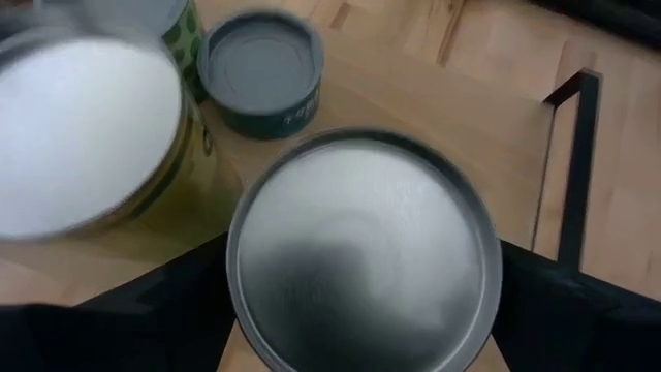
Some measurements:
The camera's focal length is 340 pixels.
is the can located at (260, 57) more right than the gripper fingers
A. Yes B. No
B
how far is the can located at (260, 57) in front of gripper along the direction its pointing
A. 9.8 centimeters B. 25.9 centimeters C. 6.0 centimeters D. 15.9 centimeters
A
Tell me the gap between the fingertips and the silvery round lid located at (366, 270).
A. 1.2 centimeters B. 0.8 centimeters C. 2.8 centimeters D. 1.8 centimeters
C
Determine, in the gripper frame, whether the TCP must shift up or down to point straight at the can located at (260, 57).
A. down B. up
B
